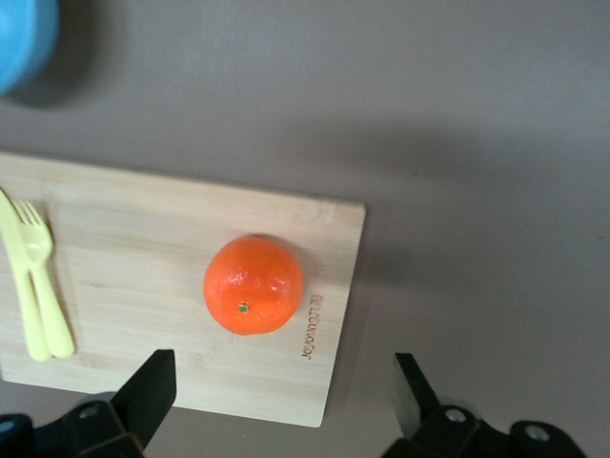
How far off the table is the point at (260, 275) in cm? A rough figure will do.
around 6 centimetres

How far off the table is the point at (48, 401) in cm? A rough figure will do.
around 0 centimetres

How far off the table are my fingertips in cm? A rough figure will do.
around 17 centimetres

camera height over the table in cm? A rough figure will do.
around 30 centimetres

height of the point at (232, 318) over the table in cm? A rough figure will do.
around 7 centimetres

